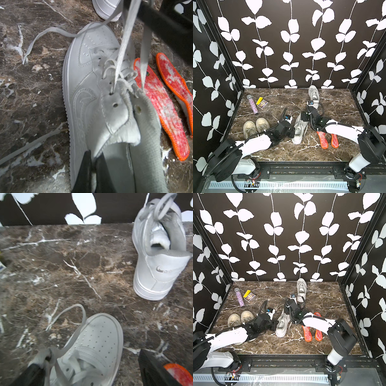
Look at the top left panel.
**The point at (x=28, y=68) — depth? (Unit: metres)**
0.170 metres or so.

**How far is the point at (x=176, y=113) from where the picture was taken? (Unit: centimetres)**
Roughly 24.6 centimetres.

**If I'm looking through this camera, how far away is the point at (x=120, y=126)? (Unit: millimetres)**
Approximately 79 millimetres.

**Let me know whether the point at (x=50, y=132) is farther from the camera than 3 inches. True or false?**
true

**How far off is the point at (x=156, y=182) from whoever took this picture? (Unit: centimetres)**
Approximately 9.1 centimetres.

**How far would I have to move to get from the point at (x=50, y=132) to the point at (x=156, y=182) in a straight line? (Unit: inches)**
Just about 5.3 inches.

